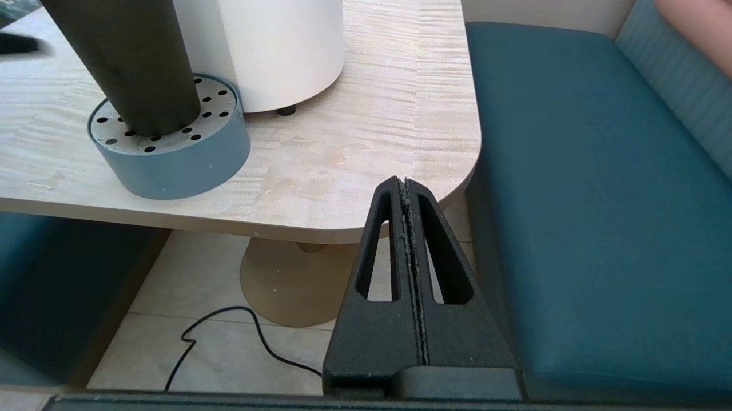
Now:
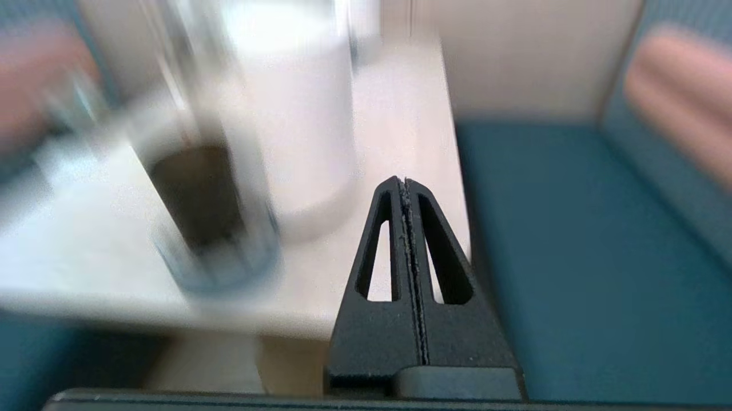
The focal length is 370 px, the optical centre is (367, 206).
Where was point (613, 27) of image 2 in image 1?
out of view
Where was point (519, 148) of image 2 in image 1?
[527, 61]
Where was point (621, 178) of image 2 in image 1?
[636, 97]
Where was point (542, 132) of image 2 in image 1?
[553, 46]
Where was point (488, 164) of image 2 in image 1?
[492, 78]
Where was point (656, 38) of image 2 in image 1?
out of view
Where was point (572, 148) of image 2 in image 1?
[585, 64]
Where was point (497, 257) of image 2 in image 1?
[497, 176]
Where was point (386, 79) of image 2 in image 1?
out of view
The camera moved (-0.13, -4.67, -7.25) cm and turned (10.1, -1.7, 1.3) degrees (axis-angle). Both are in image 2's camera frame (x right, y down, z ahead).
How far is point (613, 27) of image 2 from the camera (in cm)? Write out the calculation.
Match in image 1: out of view, so can't triangulate
Depth ≈ 109.2 cm
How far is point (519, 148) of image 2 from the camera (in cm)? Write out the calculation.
Match in image 1: (527, 61)
Lens distortion: small
Without the rotation = (527, 61) rotated by (-10.1, 1.7, -1.3) degrees = (529, 127)
Shift in y = 127 - 148 = -21 px
Pixels from centre = 127 - 206 = -79 px
Depth = (focal length × move down - pixels from centre × move ahead) / shift = (370 × (-4.67) - (-79) × (-7.25)) / (-21) = (-1727.9 - 572.75) / (-21) = -2300.65 / (-21) = 109.6 cm
